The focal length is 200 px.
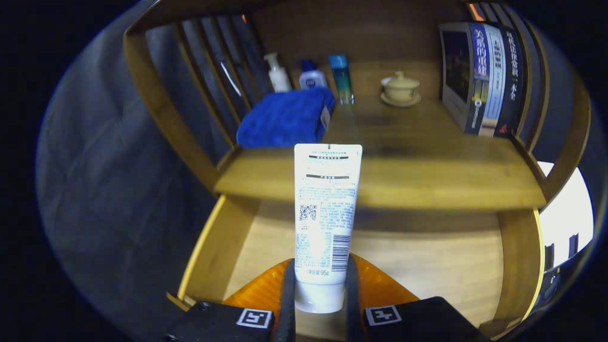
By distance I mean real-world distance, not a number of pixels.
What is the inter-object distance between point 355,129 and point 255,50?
0.378 meters

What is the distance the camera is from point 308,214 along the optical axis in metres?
0.112

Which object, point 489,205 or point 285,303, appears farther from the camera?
point 489,205

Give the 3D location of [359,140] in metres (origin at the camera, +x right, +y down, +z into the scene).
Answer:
(0.106, -0.069, 0.364)

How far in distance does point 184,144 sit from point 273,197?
18.5cm

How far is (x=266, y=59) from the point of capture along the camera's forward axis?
1.527ft

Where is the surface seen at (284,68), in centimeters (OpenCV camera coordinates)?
(-6.2, -34.0, 49.4)

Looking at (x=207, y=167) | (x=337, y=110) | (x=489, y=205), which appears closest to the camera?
(x=489, y=205)

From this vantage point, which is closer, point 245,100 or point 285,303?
point 285,303

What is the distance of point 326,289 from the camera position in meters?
0.101

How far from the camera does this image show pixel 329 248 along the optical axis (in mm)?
107

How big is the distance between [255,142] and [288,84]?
0.810 ft

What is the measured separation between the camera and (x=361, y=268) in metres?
0.105

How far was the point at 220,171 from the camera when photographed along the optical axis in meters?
0.368

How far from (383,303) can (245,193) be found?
0.292 m

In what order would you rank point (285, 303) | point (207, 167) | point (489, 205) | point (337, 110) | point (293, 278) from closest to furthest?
point (285, 303) < point (293, 278) < point (489, 205) < point (207, 167) < point (337, 110)

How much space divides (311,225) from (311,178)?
3.1cm

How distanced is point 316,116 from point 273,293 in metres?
0.355

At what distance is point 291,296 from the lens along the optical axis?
0.081m

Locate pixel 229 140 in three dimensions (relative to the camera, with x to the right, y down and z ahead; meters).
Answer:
(-0.161, -0.077, 0.400)

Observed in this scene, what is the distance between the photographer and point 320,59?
1.480 ft

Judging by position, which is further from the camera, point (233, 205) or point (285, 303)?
point (233, 205)

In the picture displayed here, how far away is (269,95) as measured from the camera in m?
0.484
